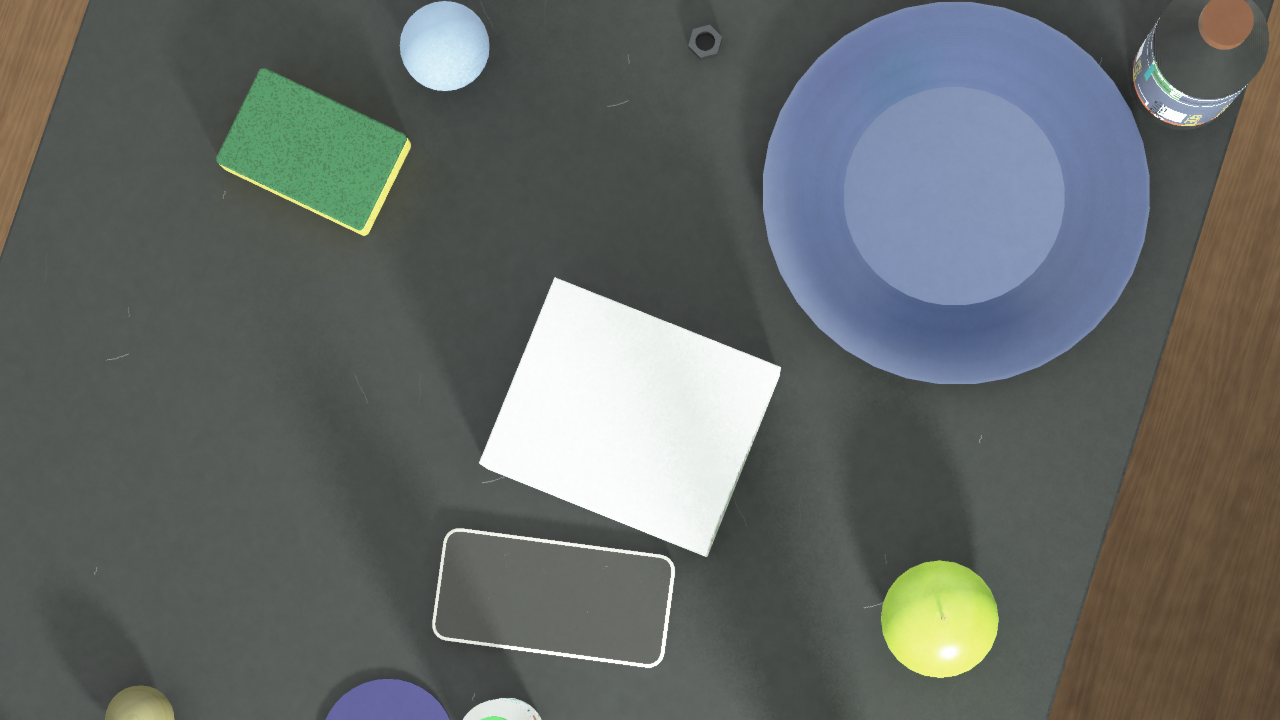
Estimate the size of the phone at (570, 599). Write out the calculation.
Real size ≈ 14.7 cm
Opposite edges: (438, 582), (669, 613)
Apparent size = √((669 − 438)² + (613 − 582)²) = 233 px
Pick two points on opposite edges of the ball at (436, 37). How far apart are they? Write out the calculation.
Real size ≈ 5.6 cm
Opposite edges: (413, 14), (476, 77)
Apparent size = √((476 − 413)² + (77 − 14)²) = 89 px
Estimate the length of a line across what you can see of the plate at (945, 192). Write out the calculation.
Real size ≈ 24.3 cm
Opposite edges: (763, 192), (1149, 192)
Apparent size = 1149 − 763 = 386 px
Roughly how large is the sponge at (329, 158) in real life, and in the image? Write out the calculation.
Real size ≈ 10.8 cm
Opposite edges: (237, 115), (390, 187)
Apparent size = √((390 − 237)² + (187 − 115)²) = 169 px
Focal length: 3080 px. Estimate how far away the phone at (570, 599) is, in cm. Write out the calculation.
Distance = focal length × real size ÷ apparent size = 3080 × 14.7 ÷ 233 = 194.3 cm
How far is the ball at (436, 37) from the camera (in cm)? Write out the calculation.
Distance = focal length × real size ÷ apparent size = 3080 × 5.6 ÷ 89 = 193.8 cm
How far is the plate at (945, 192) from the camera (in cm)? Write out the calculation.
Distance = focal length × real size ÷ apparent size = 3080 × 24.3 ÷ 386 = 193.9 cm
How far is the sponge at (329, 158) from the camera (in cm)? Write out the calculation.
Distance = focal length × real size ÷ apparent size = 3080 × 10.8 ÷ 169 = 196.8 cm
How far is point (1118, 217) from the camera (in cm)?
194.0
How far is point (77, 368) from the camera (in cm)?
196.9
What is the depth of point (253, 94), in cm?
195.0
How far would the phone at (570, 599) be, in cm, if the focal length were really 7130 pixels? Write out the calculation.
Distance = focal length × real size ÷ apparent size = 7130 × 14.7 ÷ 233 = 449.8 cm
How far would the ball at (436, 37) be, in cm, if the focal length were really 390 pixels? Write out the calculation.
Distance = focal length × real size ÷ apparent size = 390 × 5.6 ÷ 89 = 24.5 cm
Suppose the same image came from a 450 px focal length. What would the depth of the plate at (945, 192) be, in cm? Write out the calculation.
Distance = focal length × real size ÷ apparent size = 450 × 24.3 ÷ 386 = 28.3 cm
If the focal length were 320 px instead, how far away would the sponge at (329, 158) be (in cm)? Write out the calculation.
Distance = focal length × real size ÷ apparent size = 320 × 10.8 ÷ 169 = 20.4 cm
